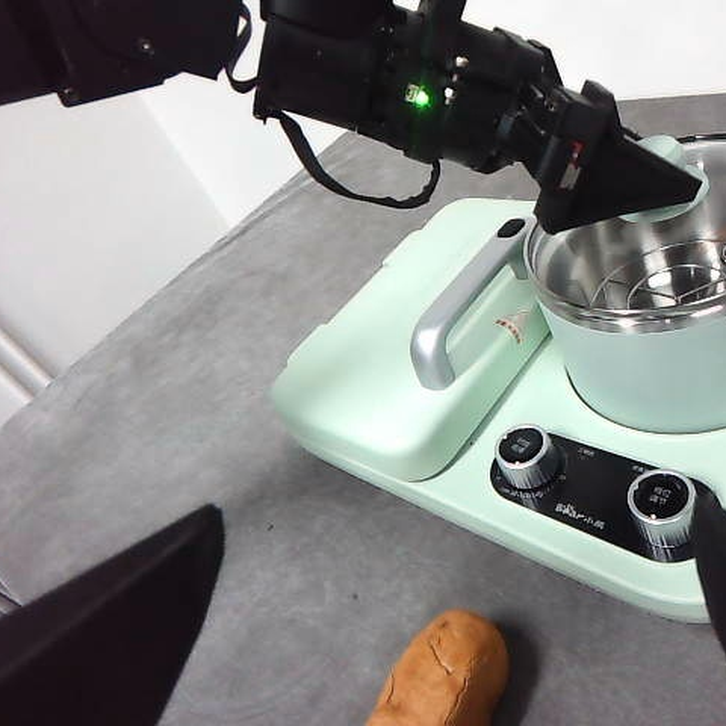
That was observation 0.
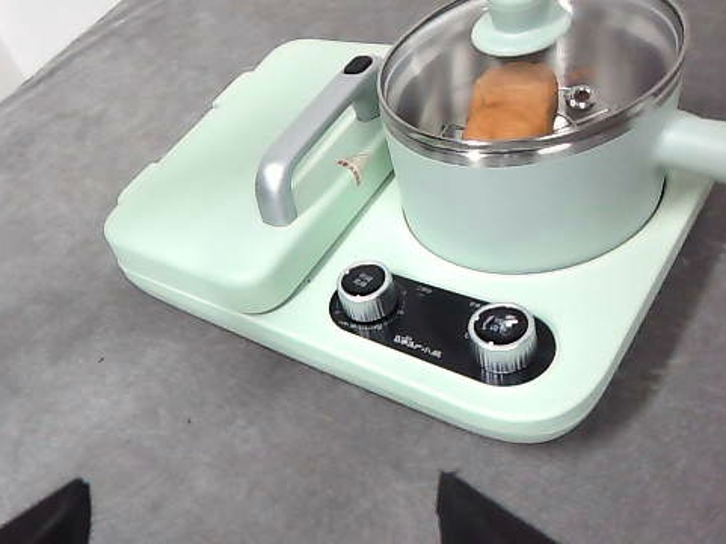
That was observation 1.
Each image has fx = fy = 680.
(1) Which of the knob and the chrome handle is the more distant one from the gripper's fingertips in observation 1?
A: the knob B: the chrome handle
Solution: B
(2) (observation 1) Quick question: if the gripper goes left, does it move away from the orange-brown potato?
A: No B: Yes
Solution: B
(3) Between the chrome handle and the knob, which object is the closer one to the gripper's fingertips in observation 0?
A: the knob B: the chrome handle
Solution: A
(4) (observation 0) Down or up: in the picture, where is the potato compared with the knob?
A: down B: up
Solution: A
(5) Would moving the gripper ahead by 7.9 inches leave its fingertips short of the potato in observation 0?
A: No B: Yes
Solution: A
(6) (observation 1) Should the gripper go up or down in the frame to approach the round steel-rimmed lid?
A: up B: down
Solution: A
